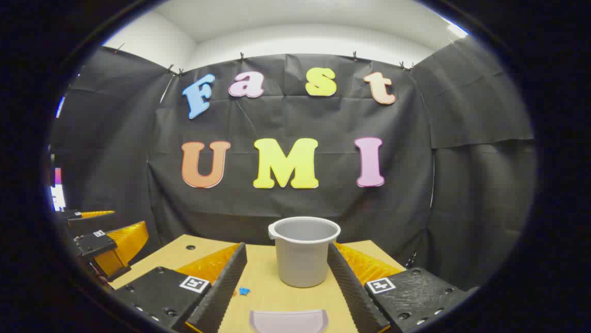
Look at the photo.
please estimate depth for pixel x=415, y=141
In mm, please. Maybe 816 mm.
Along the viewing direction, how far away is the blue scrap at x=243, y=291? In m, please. 0.383 m from the camera.
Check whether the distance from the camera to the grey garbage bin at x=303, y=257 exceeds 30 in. nope
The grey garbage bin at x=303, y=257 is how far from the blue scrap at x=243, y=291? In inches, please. The distance is about 10.3 in.
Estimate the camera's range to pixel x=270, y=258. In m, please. Estimated at 0.650 m.
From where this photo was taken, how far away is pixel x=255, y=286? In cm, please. Looks like 42.0 cm.
